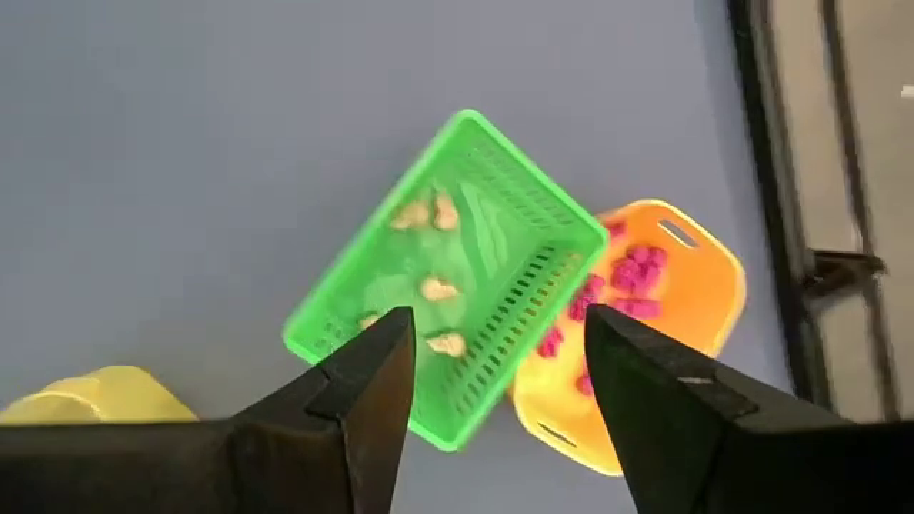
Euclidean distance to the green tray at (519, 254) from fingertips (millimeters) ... 203
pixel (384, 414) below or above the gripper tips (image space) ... below
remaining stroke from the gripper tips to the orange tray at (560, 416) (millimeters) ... 164
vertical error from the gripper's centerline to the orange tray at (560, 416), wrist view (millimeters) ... down by 158
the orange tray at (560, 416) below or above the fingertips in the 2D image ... below
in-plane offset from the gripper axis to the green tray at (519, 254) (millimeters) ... right by 32; down by 52
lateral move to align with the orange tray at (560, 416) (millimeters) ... right by 62
